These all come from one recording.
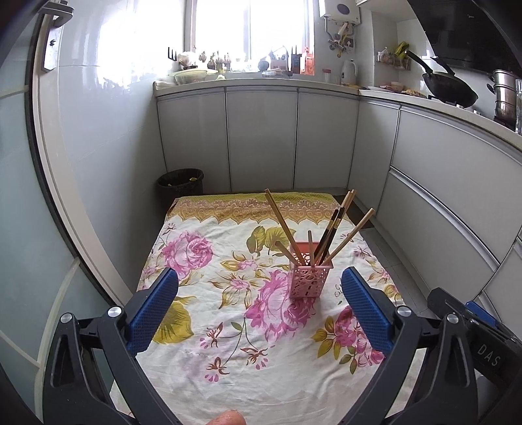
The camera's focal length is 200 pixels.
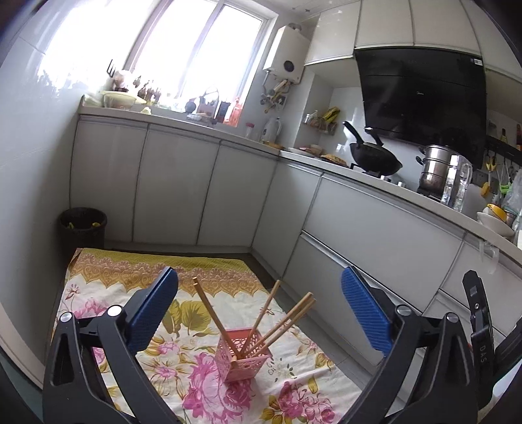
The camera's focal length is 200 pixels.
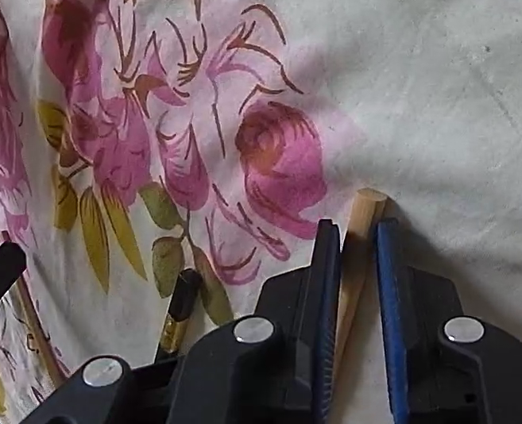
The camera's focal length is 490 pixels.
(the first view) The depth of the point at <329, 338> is 12.3 in.
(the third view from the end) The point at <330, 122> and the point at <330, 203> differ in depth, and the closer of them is the point at <330, 203>.
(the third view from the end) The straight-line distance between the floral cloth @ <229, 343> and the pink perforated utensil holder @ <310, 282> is 7.7 in.
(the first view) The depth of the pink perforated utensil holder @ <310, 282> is 14.5 in.
